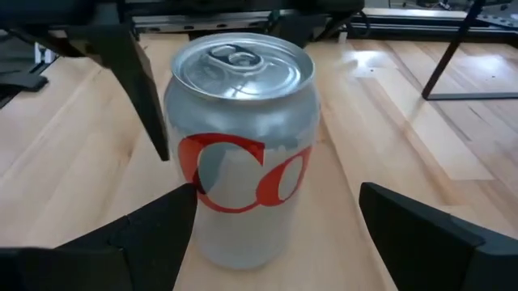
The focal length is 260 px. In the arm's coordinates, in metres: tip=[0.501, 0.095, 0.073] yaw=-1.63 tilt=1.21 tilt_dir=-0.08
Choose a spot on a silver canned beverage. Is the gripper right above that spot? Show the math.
Silver canned beverage: at (241, 107)
Going straight down, the gripper lands at: (282, 191)
Error right in the image ≈ -0.017 m
Error up in the image ≈ 0.006 m
Image right, in the arm's axes = (cos(yaw), sin(yaw)) = (cos(-1.63), sin(-1.63)) = (-0.059, -0.998)
Image up, in the arm's axes = (-sin(yaw), cos(yaw)) = (0.998, -0.059)
Move = error right * image right + error up * image up = -0.017 * (-0.059, -0.998) + 0.006 * (0.998, -0.059) = (0.007, 0.017) m
New position = tip + move = (0.501, 0.095) + (0.007, 0.017) = (0.508, 0.112) m
Length of the move = sqrt(0.007^2 + 0.017^2) = 0.018 m
Lined up (within 0.02 m)? 0.018 < 0.02, so yes
